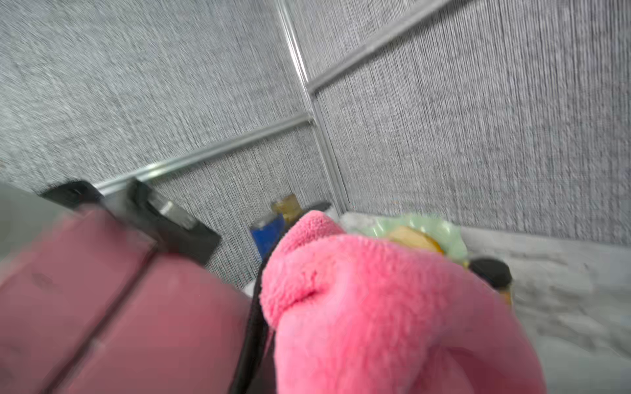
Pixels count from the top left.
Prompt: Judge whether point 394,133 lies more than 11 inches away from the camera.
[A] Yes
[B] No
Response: [A]

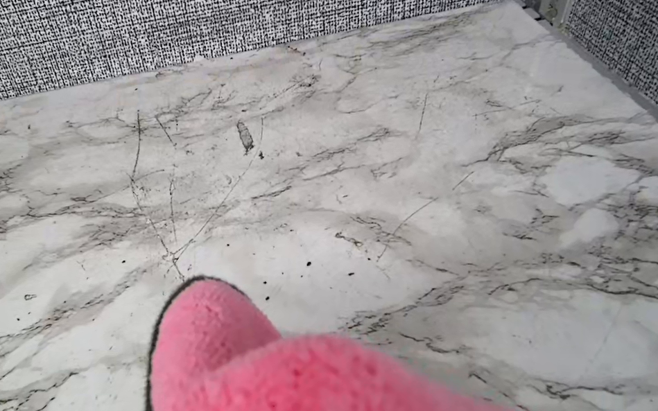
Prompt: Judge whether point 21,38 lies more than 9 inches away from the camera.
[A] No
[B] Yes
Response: [B]

